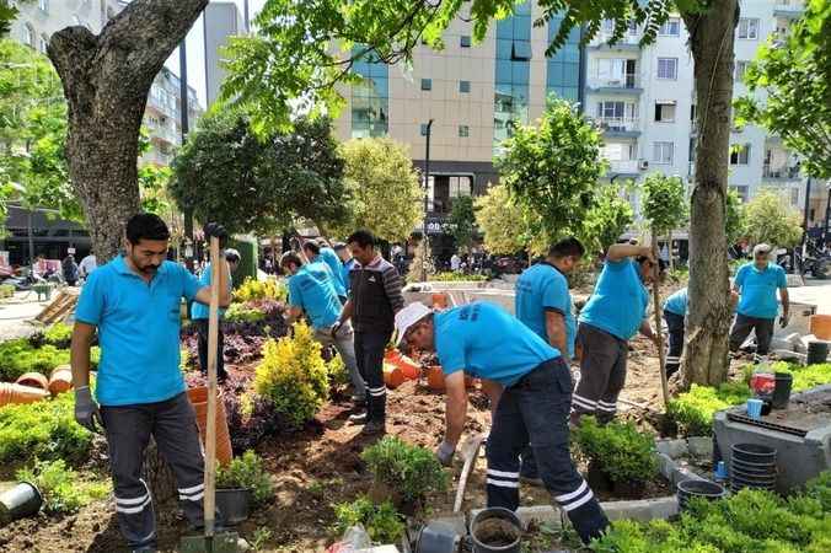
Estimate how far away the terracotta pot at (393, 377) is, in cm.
781.6
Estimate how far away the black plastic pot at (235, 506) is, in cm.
396.9
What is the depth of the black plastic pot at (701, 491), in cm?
387.7
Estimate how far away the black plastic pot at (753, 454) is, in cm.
411.7
